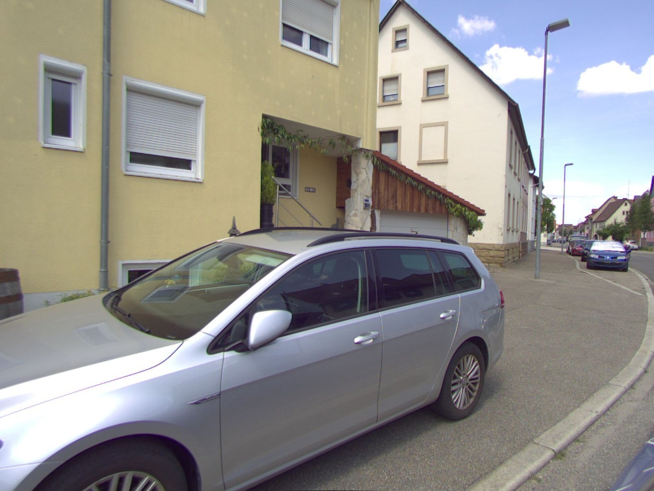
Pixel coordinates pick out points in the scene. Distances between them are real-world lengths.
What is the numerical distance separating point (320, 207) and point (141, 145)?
16.0 feet

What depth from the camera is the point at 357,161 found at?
957 cm

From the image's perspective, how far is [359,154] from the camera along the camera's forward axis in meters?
9.48

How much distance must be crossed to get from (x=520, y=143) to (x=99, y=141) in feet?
73.7

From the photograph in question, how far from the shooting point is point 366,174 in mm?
9536

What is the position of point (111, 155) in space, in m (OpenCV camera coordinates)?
(-3.21, -1.29, 6.11)

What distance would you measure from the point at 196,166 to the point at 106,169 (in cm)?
148

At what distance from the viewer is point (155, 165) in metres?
6.62

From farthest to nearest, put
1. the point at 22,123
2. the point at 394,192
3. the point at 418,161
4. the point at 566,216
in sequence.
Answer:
1. the point at 566,216
2. the point at 418,161
3. the point at 394,192
4. the point at 22,123

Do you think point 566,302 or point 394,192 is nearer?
point 566,302

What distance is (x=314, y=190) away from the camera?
1025 centimetres

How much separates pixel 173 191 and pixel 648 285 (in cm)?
1541

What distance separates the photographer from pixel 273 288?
149 inches

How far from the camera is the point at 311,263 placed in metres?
2.42

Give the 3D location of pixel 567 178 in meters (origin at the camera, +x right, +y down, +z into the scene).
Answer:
(22.41, -6.02, 37.43)

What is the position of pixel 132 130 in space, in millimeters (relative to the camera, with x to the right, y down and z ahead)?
(-3025, -1719, 6360)

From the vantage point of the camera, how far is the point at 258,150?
9.38 m

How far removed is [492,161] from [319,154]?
34.8ft

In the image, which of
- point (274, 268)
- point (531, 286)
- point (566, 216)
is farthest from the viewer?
point (566, 216)

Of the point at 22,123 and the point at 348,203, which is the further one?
the point at 348,203

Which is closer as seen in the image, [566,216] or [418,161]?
[418,161]

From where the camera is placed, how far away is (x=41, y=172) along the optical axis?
5.57 meters

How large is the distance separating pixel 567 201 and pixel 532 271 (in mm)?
26454
